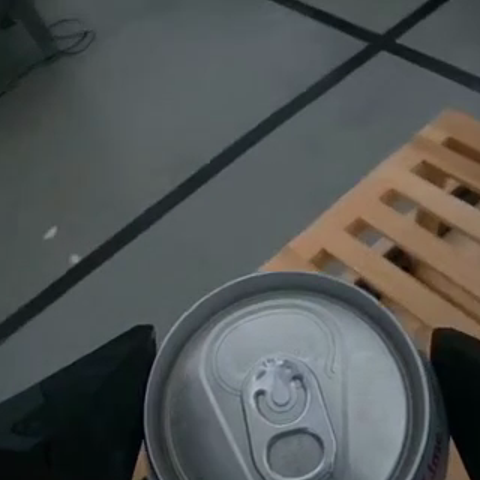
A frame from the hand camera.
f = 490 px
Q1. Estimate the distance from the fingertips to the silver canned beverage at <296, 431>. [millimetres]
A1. ~24 mm

